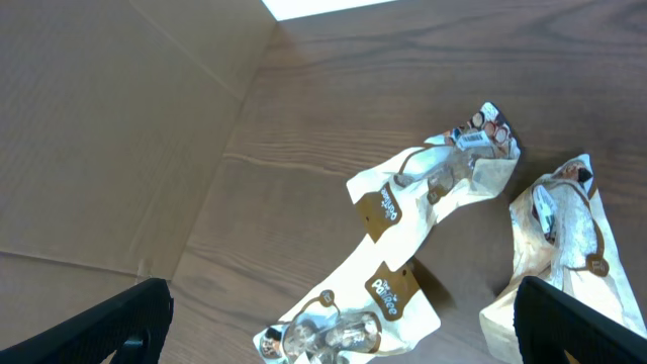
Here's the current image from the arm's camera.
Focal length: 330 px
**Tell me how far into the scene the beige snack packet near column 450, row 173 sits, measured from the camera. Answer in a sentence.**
In camera coordinates, the beige snack packet near column 450, row 173 has a depth of 40 cm.

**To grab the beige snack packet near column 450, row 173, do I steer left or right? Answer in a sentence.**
The beige snack packet near column 450, row 173 lies to the gripper's right.

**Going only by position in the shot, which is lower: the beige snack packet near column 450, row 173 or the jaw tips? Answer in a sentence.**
In the shot, the jaw tips appear lower than the beige snack packet near column 450, row 173.

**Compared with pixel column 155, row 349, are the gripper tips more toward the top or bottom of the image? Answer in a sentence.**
The gripper tips are nearer the top of the image than pixel column 155, row 349.

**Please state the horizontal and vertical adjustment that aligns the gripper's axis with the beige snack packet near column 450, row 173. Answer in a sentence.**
To line the gripper up with the beige snack packet near column 450, row 173 in its own frame, it should move 15 cm right and 10 cm down.

